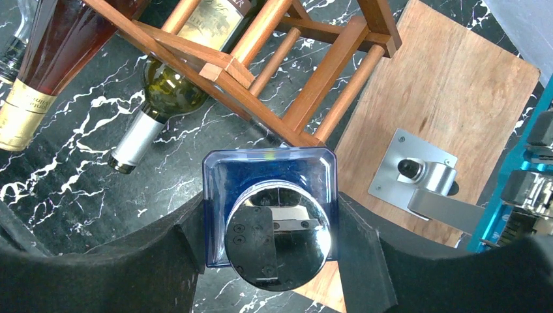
**Question:** Suppose a light puff of air blows the wine bottle located at (222,17) slightly toward the camera's right. Do the wine bottle located at (222,17) and the gold foil cap located at (27,104) end up further apart or closer together?
**Answer:** Further apart.

**Question:** If the gold foil cap located at (27,104) were nudged away from the picture's centre line, which way would it travel, left or right?
**Answer:** Left.

